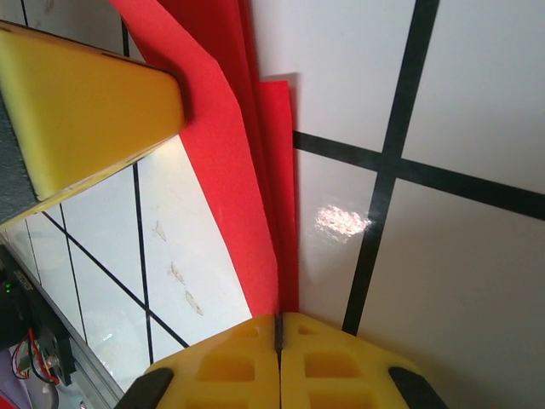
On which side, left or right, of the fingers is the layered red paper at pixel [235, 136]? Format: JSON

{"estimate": "left"}

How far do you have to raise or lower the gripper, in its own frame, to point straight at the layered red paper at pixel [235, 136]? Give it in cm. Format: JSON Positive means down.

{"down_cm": -5.1}

